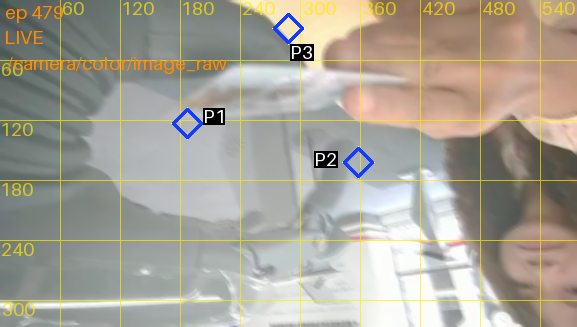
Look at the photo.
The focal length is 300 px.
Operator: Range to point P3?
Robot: 1.2 feet.
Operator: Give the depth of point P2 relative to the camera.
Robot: 9.9 feet.
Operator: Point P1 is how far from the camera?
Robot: 6.5 feet.
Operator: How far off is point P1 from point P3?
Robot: 5.7 feet.
